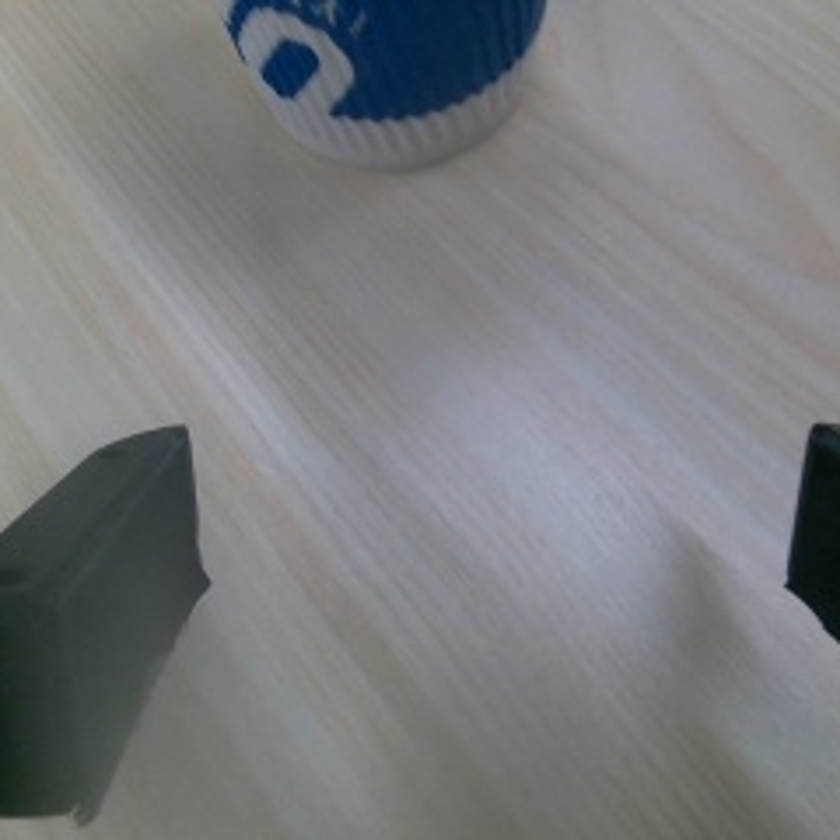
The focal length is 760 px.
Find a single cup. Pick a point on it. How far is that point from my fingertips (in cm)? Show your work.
Where the fingertips would meet: pixel (486, 463), depth ≈ 11.2 cm
Single cup: pixel (386, 68), depth ≈ 12.8 cm
Forward = object depth − fingertip depth = 12.8 − 11.2 = 1.6 cm
Right of the fingertips ≈ -1.5 cm
Down from the fingertips ≈ -6.6 cm
Total distance = √(forward² + right² + down²) = √(1.6² + (-1.5)² + (-6.6)²) = 7.0 cm
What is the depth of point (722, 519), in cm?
12.3
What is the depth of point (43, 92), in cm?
16.4
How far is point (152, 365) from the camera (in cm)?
13.8
